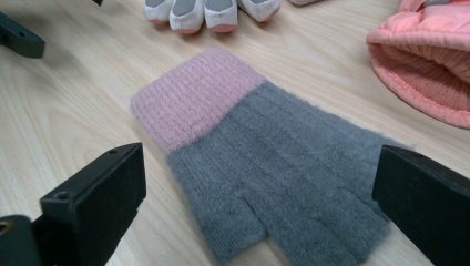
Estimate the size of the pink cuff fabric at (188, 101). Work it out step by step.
Physical span ≈ 8.9 cm
Endpoints: (146, 129), (245, 64)
Span in pixels = sqrt((245 - 146)^2 + (129 - 64)^2) = 118 px
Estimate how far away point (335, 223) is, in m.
0.121
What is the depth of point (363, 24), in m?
0.211
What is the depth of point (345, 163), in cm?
13.8
